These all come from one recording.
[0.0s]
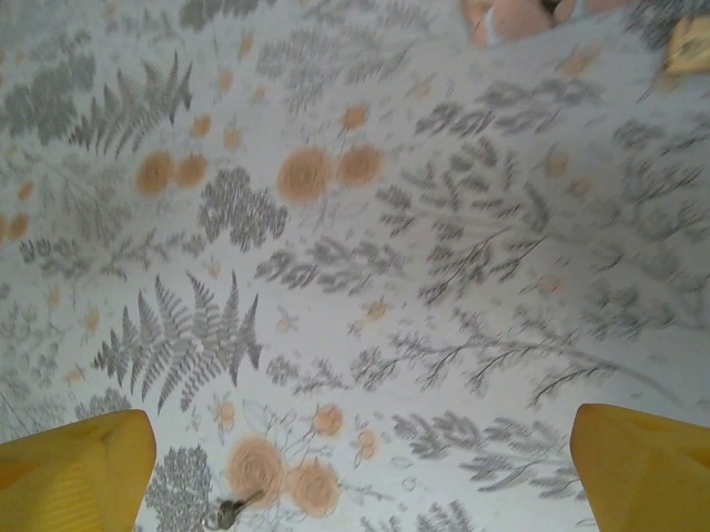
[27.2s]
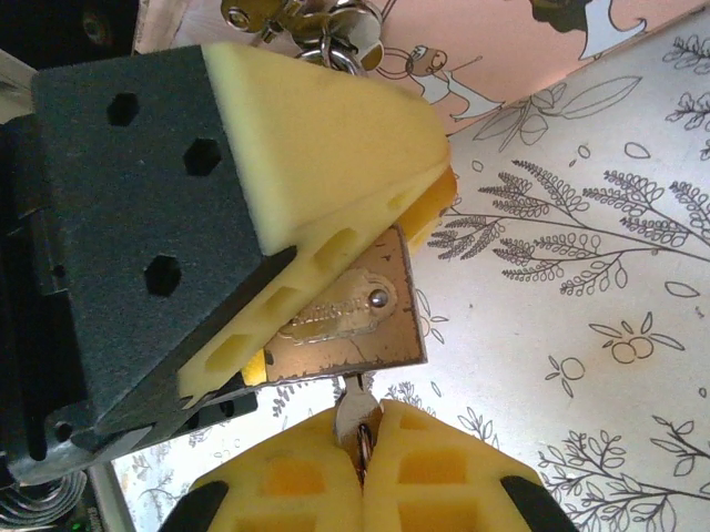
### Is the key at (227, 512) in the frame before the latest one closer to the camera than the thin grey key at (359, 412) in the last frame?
No.

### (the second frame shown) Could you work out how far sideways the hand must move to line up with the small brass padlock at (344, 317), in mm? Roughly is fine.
4 mm left.

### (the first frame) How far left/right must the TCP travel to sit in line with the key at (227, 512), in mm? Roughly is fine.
80 mm left.

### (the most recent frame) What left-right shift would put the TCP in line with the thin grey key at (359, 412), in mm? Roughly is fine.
1 mm left.

